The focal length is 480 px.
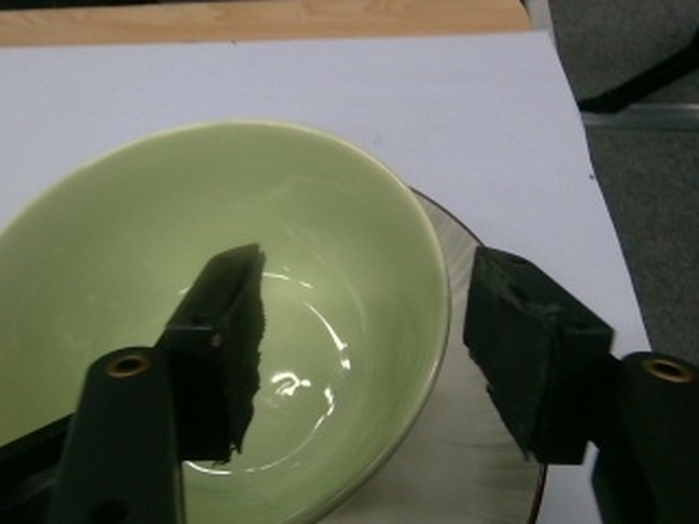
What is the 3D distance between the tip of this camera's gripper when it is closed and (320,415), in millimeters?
67

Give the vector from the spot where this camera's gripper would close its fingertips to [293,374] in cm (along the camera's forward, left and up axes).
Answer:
(5.7, 2.1, -3.4)

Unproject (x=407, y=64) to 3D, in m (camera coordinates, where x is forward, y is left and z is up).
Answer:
(0.293, -0.035, 0.121)

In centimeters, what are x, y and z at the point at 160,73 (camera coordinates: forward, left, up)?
(30.0, 12.3, 12.3)

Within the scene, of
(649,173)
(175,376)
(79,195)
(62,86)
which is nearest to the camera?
(175,376)

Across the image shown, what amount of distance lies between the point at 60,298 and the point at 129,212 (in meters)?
0.033

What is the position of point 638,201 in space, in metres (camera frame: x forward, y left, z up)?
(1.128, -0.660, 0.138)

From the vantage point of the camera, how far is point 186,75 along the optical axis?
0.297m

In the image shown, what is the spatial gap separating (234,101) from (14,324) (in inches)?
7.59

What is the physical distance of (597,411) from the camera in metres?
0.074

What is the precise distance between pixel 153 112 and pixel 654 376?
0.923ft

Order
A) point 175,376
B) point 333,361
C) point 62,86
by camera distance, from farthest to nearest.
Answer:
point 62,86 → point 333,361 → point 175,376

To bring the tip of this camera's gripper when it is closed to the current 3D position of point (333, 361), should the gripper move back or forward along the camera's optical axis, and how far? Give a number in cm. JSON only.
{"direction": "forward", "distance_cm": 5.9}

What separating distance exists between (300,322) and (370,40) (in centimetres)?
21.6

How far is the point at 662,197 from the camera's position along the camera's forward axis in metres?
1.130

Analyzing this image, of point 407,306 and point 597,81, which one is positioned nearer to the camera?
point 407,306

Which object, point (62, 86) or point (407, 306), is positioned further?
point (62, 86)

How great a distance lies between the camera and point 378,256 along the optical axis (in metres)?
0.149

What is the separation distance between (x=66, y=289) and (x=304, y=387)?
84 millimetres

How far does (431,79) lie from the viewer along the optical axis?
28.2 centimetres

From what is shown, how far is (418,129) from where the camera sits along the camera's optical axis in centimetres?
25.6

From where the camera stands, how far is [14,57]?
322 millimetres

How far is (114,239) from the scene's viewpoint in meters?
0.149

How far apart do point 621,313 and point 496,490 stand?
88mm

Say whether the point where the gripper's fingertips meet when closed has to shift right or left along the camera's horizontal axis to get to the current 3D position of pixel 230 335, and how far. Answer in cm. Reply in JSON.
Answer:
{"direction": "left", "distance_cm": 2.0}

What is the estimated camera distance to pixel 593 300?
0.625 ft

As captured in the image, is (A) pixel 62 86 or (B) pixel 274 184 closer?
(B) pixel 274 184
